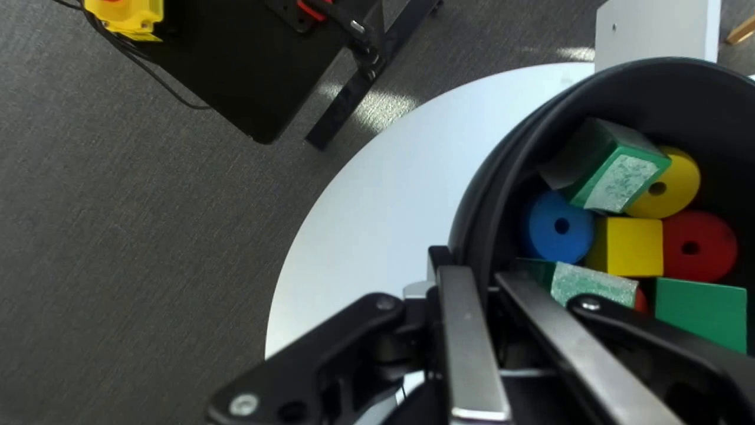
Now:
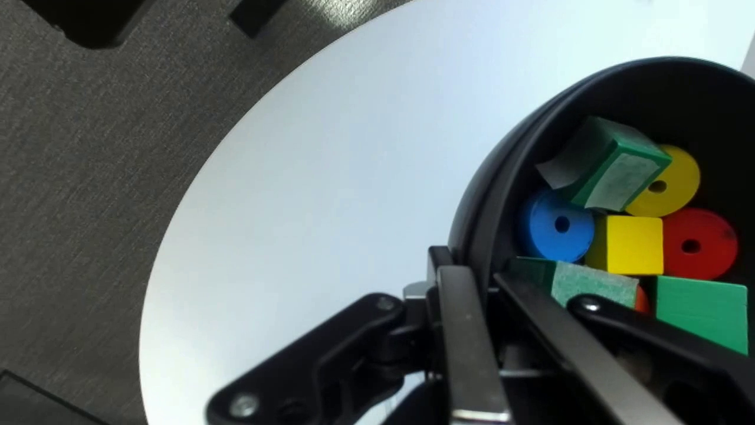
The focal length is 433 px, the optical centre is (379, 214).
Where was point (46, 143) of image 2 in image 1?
[172, 246]
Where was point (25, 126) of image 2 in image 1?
[158, 235]
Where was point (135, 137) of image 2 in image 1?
[236, 235]
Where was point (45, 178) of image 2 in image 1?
[169, 274]
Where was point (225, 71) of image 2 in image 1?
[302, 178]
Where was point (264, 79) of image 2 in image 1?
[331, 180]
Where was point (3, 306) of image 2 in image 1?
[128, 386]
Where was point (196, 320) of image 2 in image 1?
[304, 321]
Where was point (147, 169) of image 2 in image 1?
[244, 259]
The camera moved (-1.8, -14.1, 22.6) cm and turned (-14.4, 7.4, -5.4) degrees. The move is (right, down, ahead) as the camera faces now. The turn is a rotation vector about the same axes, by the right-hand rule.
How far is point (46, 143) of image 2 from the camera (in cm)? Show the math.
Match in image 1: (172, 246)
Lens distortion: small
Without the rotation = (172, 246) rotated by (14.4, -7.4, 5.4) degrees = (96, 110)
Parallax in x = 96 - 46 = 50 px
Pixels from centre = 96 - 379 = -283 px
Depth = (focal length * move right - pixels from centre * move ahead) / parallax = (433 * (-1.8) - (-283) * 22.6) / 50 = (-779.4 - (-6395.8)) / 50 = 5616.4 / 50 = 112.3 cm
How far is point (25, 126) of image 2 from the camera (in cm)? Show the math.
Match in image 1: (158, 235)
Lens distortion: small
Without the rotation = (158, 235) rotated by (14.4, -7.4, 5.4) degrees = (79, 96)
Parallax in x = 79 - 25 = 54 px
Pixels from centre = 79 - 379 = -300 px
Depth = (focal length * move right - pixels from centre * move ahead) / parallax = (433 * (-1.8) - (-300) * 22.6) / 54 = (-779.4 - (-6780)) / 54 = 6000.6 / 54 = 111.1 cm
